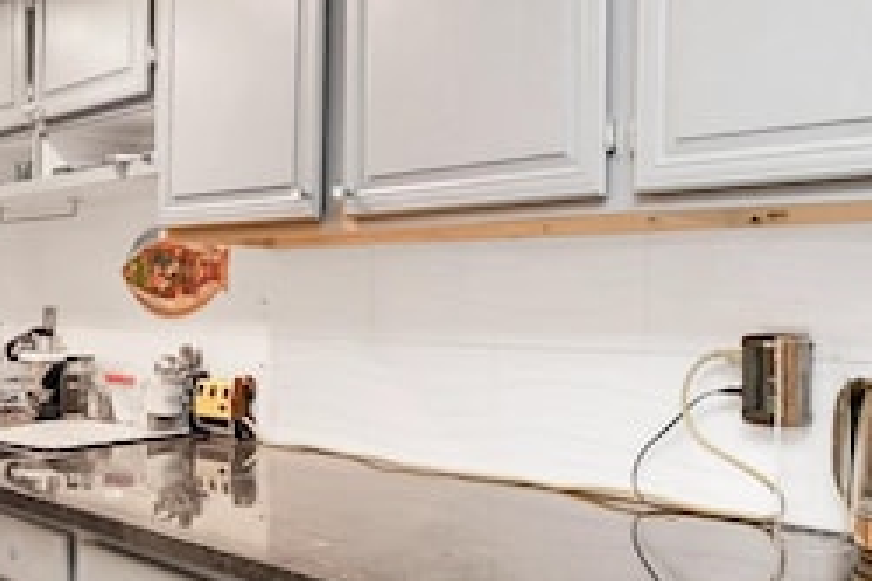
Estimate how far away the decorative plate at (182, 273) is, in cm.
280.7
